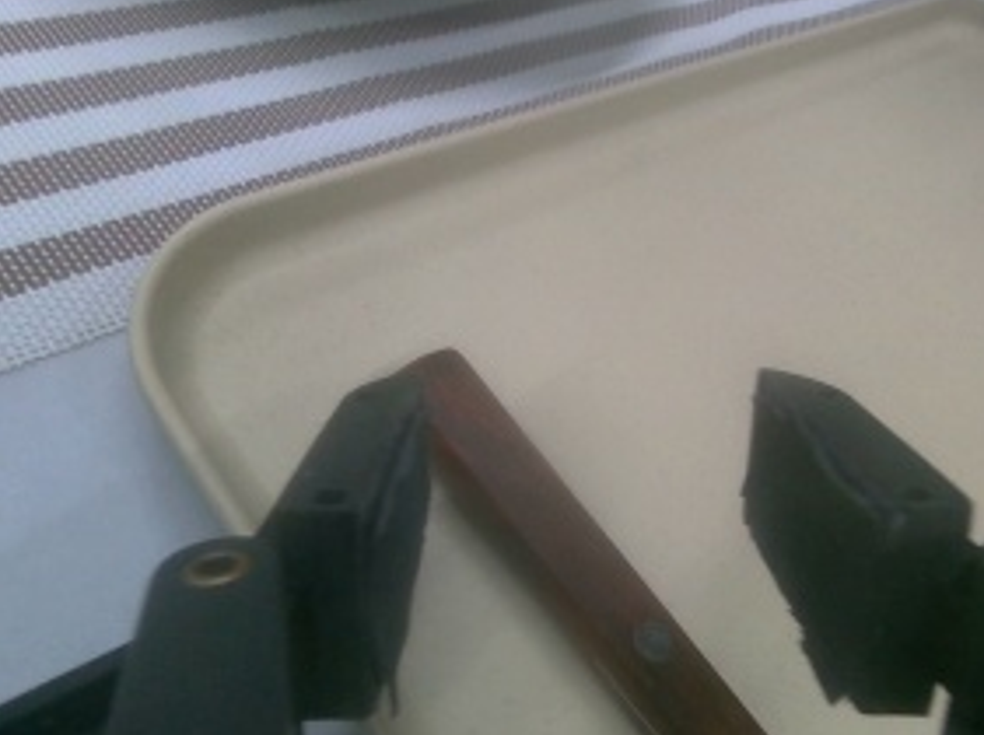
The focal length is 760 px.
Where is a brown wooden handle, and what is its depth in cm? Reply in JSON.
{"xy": [702, 729], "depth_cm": 11.1}
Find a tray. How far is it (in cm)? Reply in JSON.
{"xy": [884, 208], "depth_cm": 22.6}
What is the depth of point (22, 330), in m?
0.133
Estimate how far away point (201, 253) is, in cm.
14.0
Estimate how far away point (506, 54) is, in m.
0.222
